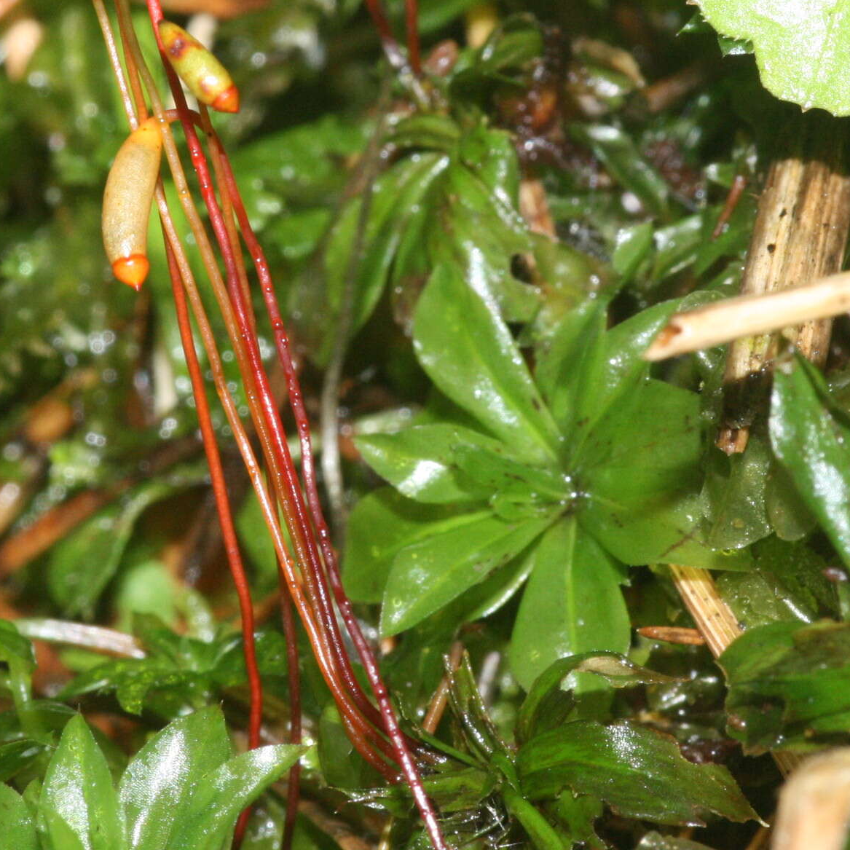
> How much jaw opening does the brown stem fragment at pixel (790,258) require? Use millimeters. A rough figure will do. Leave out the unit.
3
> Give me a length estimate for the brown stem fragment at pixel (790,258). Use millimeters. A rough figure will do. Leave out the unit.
13
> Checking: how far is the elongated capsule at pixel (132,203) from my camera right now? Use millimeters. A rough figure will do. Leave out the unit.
66
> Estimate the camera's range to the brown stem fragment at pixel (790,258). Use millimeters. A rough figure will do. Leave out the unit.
72
